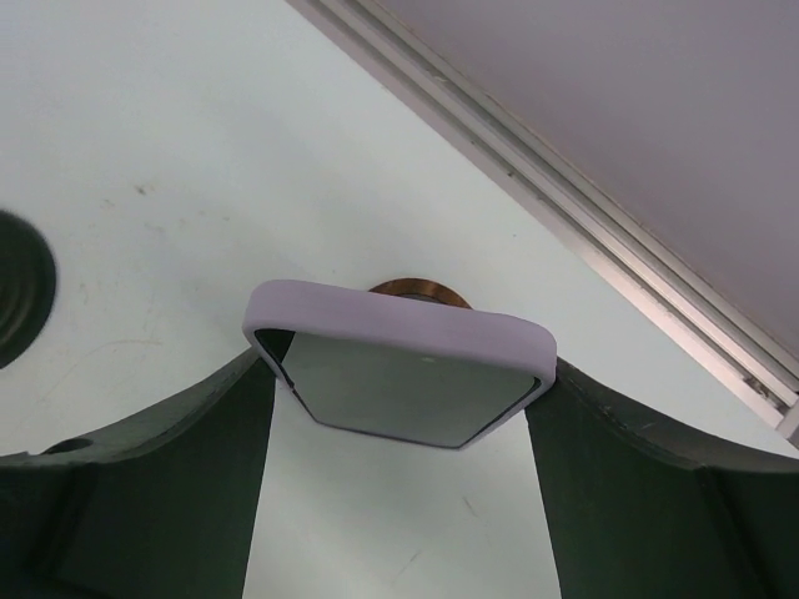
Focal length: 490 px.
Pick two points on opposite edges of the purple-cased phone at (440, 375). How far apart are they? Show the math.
Physical size: about 7.1 cm
Endpoints: (253, 344), (543, 392)
Size in pixels = sqrt((543 - 253)^2 + (392 - 344)^2) = 294 px
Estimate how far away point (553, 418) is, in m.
0.12
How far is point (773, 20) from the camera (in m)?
0.22
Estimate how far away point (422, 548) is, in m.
0.28
